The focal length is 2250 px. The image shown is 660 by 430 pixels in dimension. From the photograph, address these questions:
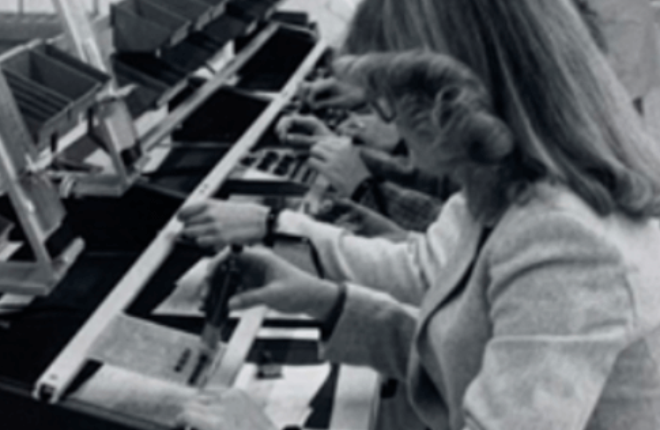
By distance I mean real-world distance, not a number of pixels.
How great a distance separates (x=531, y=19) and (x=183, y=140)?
2293 millimetres

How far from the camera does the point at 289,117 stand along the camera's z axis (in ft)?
14.9

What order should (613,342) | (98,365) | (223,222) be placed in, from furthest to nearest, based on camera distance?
(223,222)
(98,365)
(613,342)

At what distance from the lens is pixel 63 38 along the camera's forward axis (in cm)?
374

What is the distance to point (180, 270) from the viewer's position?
3030 mm

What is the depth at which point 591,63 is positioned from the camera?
2225 mm

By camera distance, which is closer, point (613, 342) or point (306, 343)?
point (613, 342)

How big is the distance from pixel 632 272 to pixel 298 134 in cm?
238

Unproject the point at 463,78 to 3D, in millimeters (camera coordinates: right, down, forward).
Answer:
(127, -130, 2159)

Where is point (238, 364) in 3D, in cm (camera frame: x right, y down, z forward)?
(-12, 19, 288)

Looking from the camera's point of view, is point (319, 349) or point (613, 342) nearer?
point (613, 342)

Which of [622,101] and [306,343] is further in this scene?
[306,343]

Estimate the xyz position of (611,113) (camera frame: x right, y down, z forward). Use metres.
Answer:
(0.28, -0.10, 2.24)

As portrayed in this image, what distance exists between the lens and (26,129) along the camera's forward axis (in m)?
2.78

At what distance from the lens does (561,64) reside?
219 cm

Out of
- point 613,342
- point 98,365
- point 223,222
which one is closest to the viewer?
point 613,342

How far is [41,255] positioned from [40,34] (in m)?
5.33

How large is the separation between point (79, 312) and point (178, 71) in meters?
1.39

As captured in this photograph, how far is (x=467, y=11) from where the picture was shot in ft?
7.18

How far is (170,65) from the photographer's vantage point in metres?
4.07

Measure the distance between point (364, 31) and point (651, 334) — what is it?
424mm

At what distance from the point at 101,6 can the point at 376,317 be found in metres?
4.96

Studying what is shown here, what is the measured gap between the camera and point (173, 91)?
4185 mm
